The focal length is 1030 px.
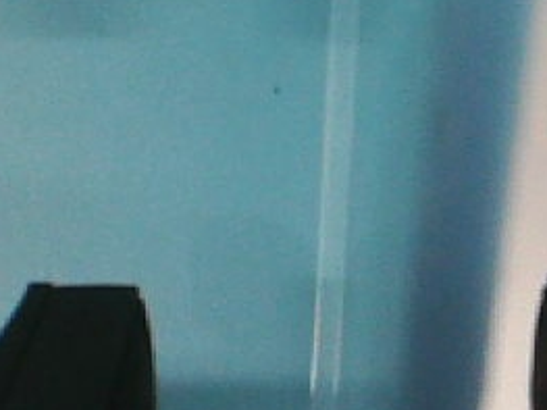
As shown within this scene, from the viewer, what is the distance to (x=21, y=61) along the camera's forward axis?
15.3 centimetres

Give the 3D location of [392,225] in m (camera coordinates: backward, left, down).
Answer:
(-0.171, -0.020, 0.003)

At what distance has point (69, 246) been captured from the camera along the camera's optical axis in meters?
0.169

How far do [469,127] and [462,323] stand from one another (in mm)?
40

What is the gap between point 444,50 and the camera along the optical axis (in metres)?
0.158

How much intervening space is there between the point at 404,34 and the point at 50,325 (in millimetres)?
76

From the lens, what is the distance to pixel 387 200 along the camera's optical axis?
0.555 feet

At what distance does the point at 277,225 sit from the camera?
17.2 cm

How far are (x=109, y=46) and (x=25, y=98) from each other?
1.6 centimetres

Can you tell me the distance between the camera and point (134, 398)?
105 mm

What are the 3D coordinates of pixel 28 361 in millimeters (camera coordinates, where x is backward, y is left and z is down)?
(-97, 22, 14)

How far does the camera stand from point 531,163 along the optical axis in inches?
6.61

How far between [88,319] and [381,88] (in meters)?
0.071

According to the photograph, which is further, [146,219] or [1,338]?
[146,219]

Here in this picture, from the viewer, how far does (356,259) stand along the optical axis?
0.176 m

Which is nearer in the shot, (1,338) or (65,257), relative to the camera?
(1,338)

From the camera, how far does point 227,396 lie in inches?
7.62

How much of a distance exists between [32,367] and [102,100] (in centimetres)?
6.7

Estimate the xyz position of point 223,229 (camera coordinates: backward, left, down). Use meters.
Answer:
(-0.171, 0.008, 0.004)
